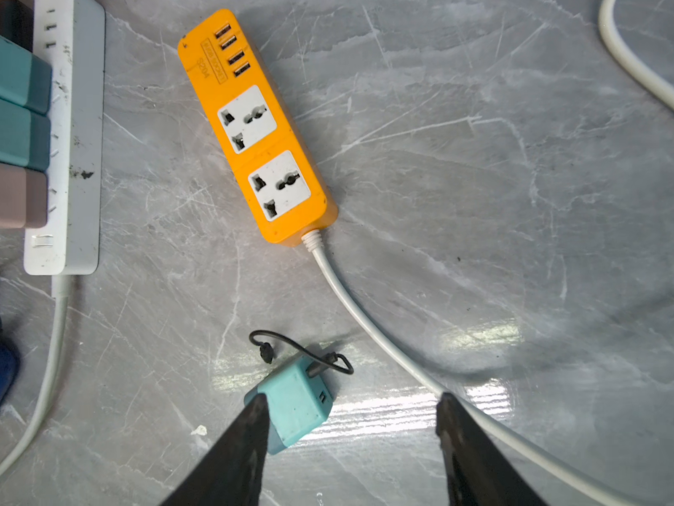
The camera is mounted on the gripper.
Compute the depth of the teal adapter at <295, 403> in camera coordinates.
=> roughly 0.186 meters
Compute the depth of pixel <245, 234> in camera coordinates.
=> roughly 0.227 meters
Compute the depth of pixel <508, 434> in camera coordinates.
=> roughly 0.175 meters
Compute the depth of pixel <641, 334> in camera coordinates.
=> roughly 0.167 meters
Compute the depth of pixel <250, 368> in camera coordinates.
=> roughly 0.223 meters
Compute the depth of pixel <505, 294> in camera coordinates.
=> roughly 0.185 meters
